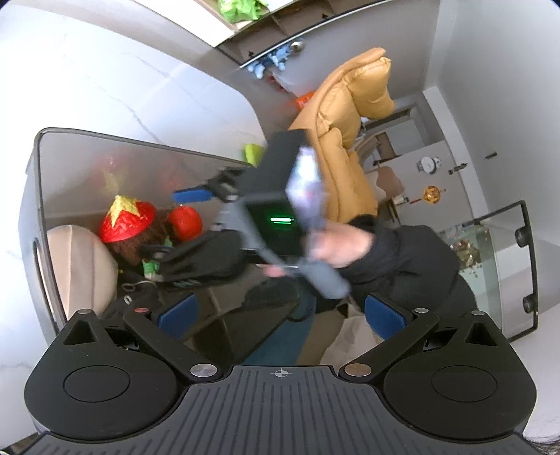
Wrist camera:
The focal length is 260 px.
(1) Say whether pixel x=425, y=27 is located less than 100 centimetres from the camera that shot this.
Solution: no
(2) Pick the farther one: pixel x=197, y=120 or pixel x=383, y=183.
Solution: pixel x=383, y=183
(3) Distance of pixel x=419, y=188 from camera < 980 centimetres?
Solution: yes
